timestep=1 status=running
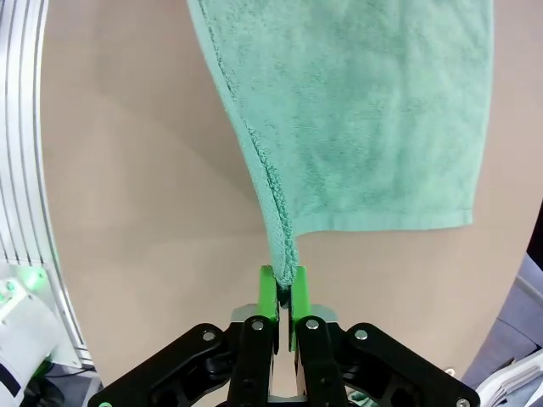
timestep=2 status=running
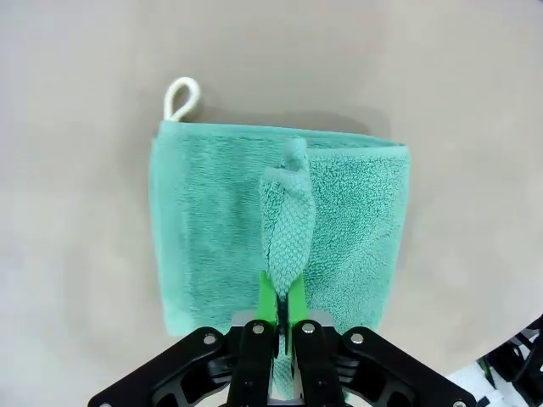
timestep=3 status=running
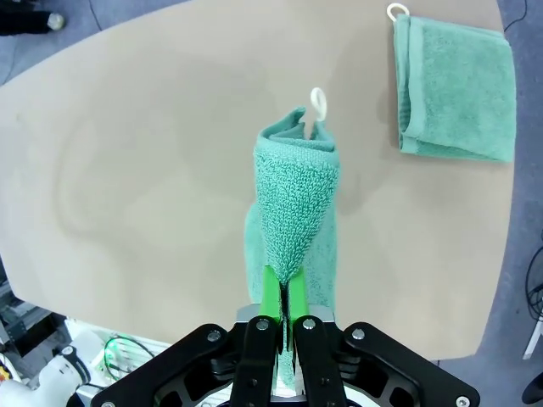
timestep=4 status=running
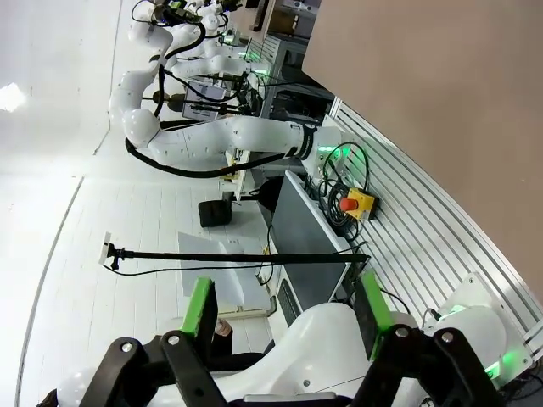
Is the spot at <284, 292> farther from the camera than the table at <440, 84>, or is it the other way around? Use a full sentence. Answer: Between the spot at <284, 292> and the table at <440, 84>, the more distant from the lens is the spot at <284, 292>.
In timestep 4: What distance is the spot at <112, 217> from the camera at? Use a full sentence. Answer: Measured from the camera, the spot at <112, 217> is 322.7 cm away.
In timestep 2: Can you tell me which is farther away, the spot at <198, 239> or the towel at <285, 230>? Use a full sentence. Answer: Of the two, the spot at <198, 239> and the towel at <285, 230>, the farther is the spot at <198, 239>.
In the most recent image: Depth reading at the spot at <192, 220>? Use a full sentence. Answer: The z-distance from the camera to the spot at <192, 220> is 356.2 cm.
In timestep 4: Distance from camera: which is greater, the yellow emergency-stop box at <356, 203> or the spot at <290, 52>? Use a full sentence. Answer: In terms of distance to the camera, between the yellow emergency-stop box at <356, 203> and the spot at <290, 52> the larger belongs to the spot at <290, 52>.
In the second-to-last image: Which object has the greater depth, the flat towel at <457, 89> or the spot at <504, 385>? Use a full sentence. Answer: Out of the flat towel at <457, 89> and the spot at <504, 385>, the one further from the camera is the spot at <504, 385>.
